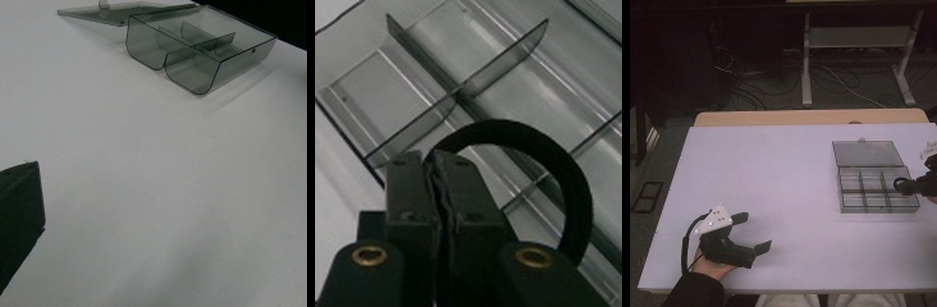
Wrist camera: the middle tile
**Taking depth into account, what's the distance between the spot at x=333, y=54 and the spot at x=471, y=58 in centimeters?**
About 7.7 cm.

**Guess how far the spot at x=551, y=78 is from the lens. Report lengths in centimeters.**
About 24.4 cm from the camera.

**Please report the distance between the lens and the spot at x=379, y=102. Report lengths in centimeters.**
That's 23.8 cm.

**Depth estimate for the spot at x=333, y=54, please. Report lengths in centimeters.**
22.2 cm, roughly.

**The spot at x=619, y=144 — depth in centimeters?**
It's roughly 23.3 cm from the lens.

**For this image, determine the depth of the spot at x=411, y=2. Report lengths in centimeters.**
About 23.7 cm from the camera.

